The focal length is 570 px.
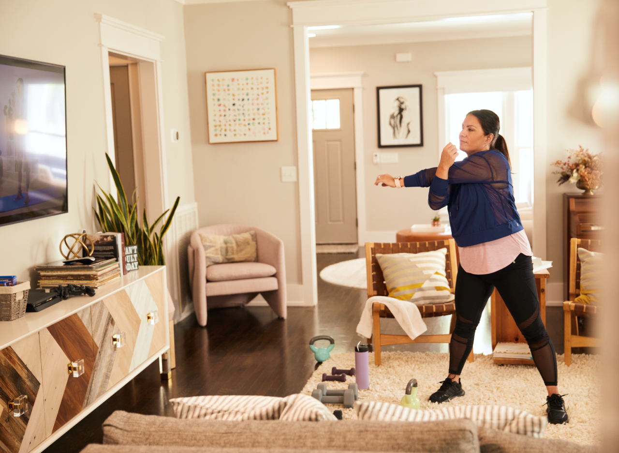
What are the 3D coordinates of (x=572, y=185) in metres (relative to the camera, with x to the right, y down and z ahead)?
(2.13, -0.33, 4.59)

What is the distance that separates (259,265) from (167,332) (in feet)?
4.31

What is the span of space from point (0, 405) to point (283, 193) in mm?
3263

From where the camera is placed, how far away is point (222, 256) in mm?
4750

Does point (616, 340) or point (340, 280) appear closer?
point (616, 340)

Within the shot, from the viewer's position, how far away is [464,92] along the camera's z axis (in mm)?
7449

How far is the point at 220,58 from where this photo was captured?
16.2 feet

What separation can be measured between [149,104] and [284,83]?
1151 millimetres

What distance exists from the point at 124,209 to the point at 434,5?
9.65 feet

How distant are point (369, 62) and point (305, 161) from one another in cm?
326

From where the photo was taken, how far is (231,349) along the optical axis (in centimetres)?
391

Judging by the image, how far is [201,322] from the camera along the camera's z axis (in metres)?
4.47

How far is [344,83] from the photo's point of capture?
7695mm

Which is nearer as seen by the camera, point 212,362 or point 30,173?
point 30,173

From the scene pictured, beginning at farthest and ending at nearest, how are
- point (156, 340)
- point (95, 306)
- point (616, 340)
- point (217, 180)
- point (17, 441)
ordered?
point (217, 180)
point (156, 340)
point (95, 306)
point (17, 441)
point (616, 340)

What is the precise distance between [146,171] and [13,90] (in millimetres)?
1858

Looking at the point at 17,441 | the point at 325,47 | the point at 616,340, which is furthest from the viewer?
the point at 325,47

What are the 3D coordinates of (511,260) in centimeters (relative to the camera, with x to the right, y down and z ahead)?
(90, 15, 253)

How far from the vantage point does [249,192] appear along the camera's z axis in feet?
16.6

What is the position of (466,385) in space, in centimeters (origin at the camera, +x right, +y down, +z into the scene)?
(85, 85, 307)

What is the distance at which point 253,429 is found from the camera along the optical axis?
1132 millimetres

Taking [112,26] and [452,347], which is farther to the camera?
[112,26]

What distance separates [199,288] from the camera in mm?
4441
